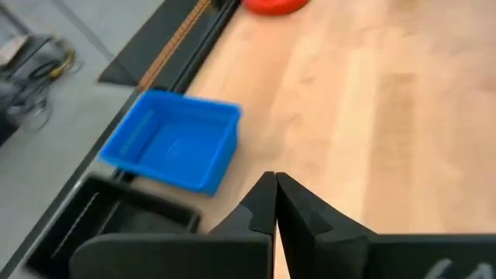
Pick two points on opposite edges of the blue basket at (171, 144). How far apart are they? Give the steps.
Physical size ≈ 15.1 cm
Edge pixels: (124, 120), (233, 154)
Size in pixels = √((233 − 124)² + (154 − 120)²) = 114 px
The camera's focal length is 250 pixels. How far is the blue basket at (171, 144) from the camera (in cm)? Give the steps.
Distance = focal length × physical size ÷ size in pixels = 250 × 15.1 ÷ 114 = 33.1 cm
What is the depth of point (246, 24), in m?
0.512
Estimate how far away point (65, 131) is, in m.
1.654
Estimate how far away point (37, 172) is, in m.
1.496
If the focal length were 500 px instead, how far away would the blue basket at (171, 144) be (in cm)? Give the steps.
Distance = focal length × physical size ÷ size in pixels = 500 × 15.1 ÷ 114 = 66.2 cm
